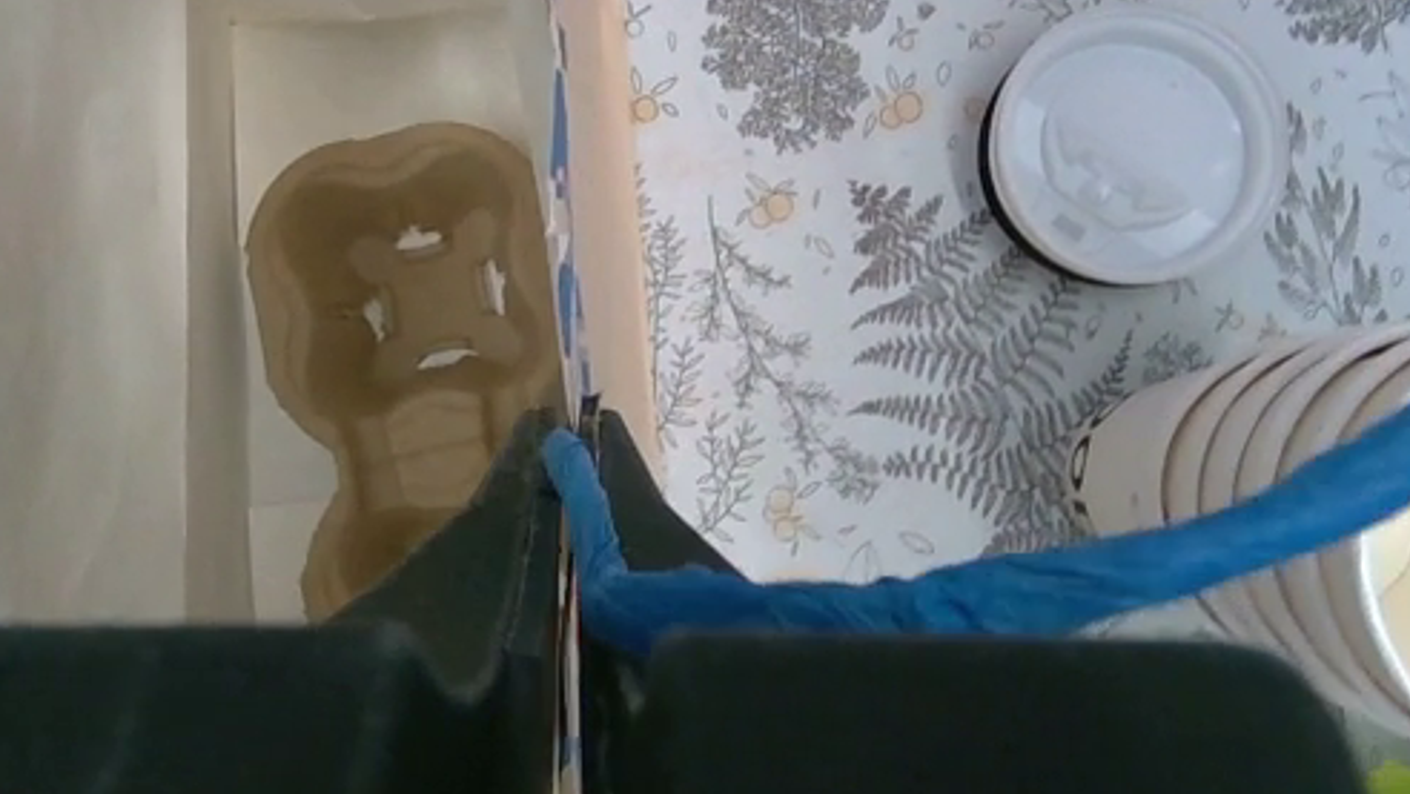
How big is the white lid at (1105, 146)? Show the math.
Real size ≈ 9.2 cm
Edges: (990, 146), (1285, 146)
Size in pixels = 1285 - 990 = 295 px
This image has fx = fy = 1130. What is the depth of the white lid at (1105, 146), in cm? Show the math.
Distance = focal length * real size / size in pixels = 1130 * 9.2 / 295 = 35.2 cm
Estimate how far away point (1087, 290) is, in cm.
39.8
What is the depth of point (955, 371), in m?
0.400
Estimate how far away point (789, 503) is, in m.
0.399
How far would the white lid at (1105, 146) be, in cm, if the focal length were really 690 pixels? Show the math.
Distance = focal length * real size / size in pixels = 690 * 9.2 / 295 = 21.5 cm
